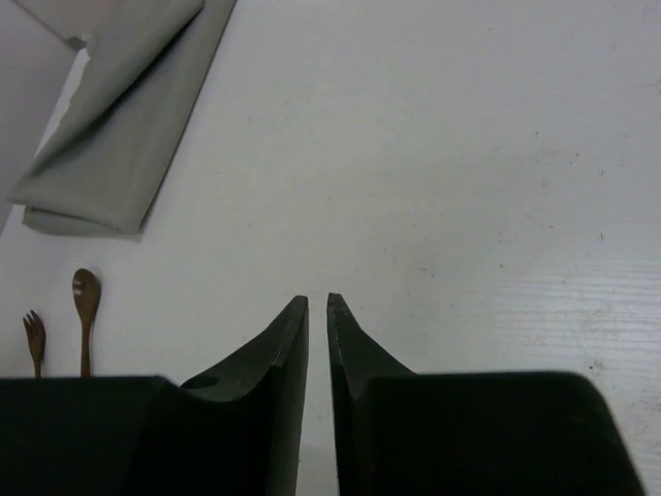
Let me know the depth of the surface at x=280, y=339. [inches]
About 4.0 in.
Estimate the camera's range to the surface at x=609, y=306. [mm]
About 221 mm.
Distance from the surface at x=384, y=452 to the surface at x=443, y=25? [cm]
About 38.3 cm.
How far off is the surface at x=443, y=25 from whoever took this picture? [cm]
About 34.1 cm.
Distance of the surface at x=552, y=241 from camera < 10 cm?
No.
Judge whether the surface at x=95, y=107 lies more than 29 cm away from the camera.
Yes.
